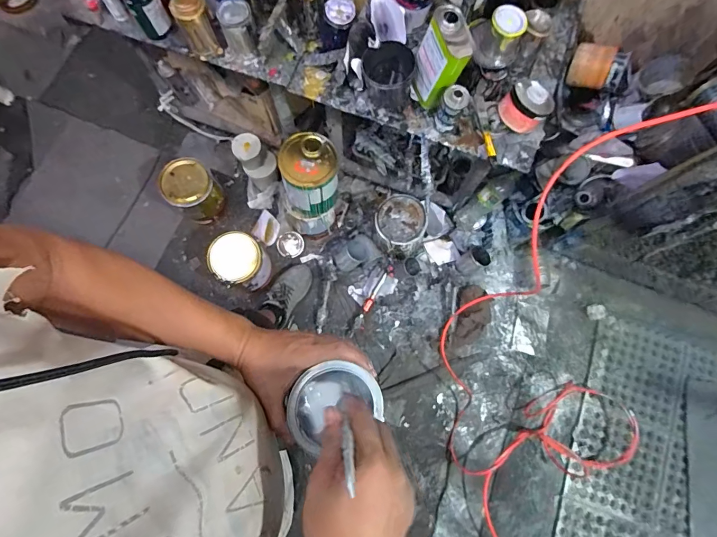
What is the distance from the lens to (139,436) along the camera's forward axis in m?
0.282

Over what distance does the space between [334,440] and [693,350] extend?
4.951 feet

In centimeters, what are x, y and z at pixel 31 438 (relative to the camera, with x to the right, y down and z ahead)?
(-16.6, 8.6, 19.7)

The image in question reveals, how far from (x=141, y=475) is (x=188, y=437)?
0.146ft

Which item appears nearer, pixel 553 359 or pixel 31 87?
pixel 553 359

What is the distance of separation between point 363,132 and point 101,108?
1108mm

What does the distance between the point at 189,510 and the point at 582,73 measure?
1.298m

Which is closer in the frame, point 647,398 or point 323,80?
point 323,80

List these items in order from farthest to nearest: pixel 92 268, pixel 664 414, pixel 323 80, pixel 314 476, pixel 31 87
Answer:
pixel 31 87
pixel 664 414
pixel 323 80
pixel 92 268
pixel 314 476

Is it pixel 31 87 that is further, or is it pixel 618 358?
pixel 31 87

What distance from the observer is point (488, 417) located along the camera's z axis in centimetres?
127.5

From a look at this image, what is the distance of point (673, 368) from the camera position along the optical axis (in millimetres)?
1302

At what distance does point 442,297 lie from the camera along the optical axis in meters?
1.342

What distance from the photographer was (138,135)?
4.905 ft

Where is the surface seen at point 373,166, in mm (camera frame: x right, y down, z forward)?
(49, -345, 1318)

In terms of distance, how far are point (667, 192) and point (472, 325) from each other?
63.4 centimetres

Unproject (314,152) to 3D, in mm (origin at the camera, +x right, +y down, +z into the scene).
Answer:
(-120, -316, 1059)

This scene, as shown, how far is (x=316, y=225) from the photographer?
129.2cm

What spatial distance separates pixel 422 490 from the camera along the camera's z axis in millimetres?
1226

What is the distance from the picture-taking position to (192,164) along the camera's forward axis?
4.081 feet

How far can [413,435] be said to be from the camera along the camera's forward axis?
49.38 inches

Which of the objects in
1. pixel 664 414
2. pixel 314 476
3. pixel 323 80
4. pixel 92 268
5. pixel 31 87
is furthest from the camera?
pixel 31 87

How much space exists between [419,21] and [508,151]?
0.386 metres
